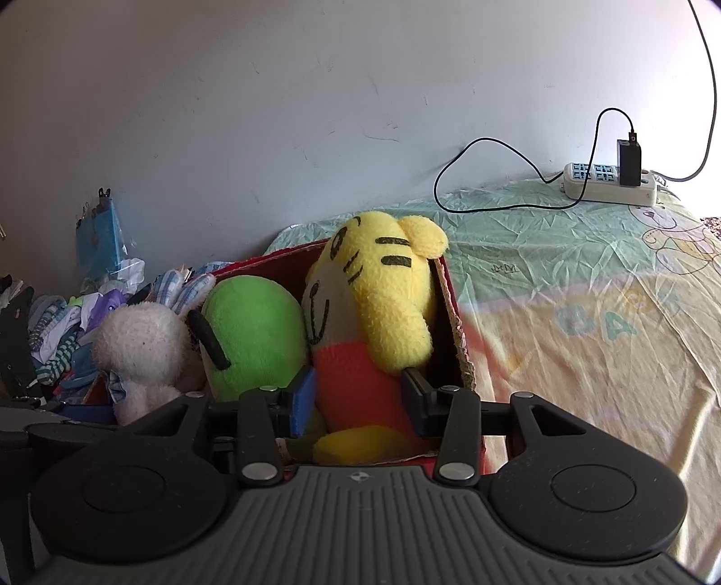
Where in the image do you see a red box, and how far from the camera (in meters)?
[455, 315], 0.164 meters

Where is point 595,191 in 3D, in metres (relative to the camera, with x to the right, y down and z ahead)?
(0.363, -0.158, 0.414)

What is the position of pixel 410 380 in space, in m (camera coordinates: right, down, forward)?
(0.018, 0.033, 0.123)

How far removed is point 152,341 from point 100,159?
77.0 centimetres

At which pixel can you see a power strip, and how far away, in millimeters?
(609, 187), 397 millimeters

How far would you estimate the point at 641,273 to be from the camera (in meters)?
0.287

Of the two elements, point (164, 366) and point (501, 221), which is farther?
point (501, 221)

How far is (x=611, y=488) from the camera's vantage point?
0.137 ft

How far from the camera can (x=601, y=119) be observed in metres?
0.439

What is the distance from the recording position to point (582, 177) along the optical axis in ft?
1.416

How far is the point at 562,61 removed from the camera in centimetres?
39.7

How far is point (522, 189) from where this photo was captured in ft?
1.691

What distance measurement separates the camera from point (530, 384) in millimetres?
251

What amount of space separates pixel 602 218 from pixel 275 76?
580 millimetres

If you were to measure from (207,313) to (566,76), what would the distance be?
0.631m

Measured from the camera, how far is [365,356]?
17.1 centimetres

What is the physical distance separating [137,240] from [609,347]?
994 millimetres

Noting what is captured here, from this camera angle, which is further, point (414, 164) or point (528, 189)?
point (414, 164)

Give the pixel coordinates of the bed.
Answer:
[563, 288]

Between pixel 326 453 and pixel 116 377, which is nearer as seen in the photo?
pixel 326 453
